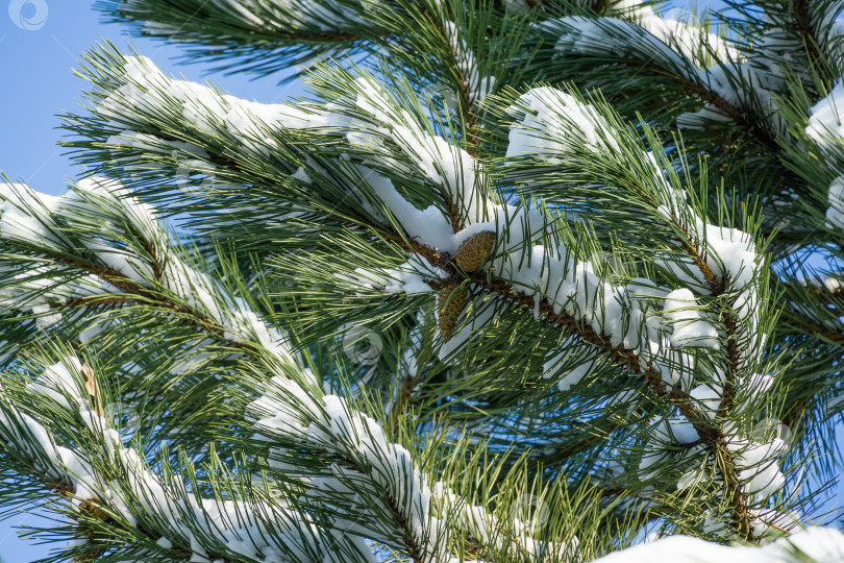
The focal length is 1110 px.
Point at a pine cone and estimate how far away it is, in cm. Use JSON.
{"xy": [450, 308], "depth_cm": 108.3}
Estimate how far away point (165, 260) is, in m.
1.342
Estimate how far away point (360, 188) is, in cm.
107.9
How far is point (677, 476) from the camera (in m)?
1.188
